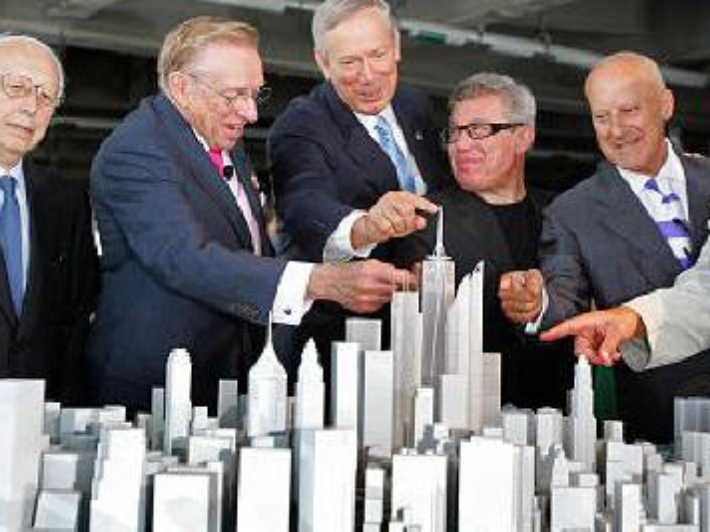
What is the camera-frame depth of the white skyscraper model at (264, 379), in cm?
145.2
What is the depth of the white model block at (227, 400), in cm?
162.8
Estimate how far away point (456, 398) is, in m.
1.540
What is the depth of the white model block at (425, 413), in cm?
147.9
